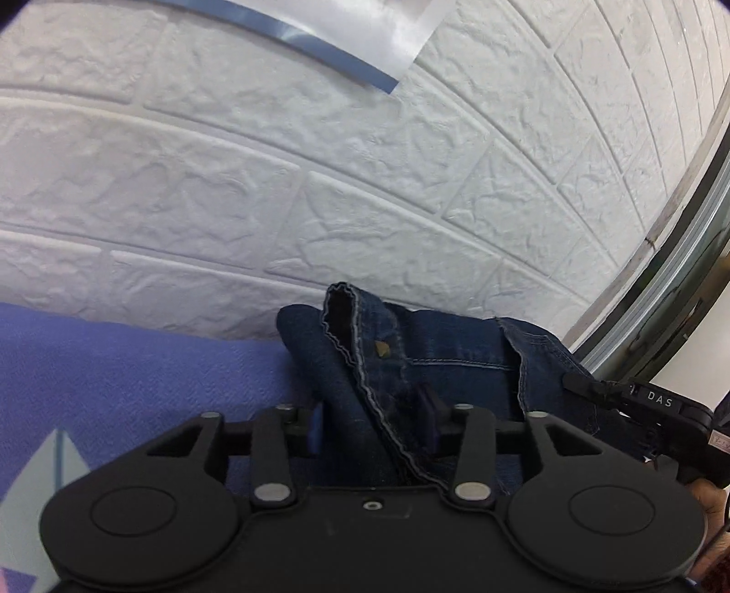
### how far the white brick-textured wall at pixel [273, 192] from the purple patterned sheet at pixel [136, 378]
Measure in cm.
My estimate is 11.1 cm.

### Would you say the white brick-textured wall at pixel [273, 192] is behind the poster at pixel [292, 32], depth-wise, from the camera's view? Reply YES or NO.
YES

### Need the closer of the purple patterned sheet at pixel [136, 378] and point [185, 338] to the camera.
Pretty sure it's the purple patterned sheet at pixel [136, 378].

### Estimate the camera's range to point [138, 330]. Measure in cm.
Around 15.0 cm.

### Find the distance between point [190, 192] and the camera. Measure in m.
0.136 m.

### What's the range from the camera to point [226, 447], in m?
Approximately 0.087 m.

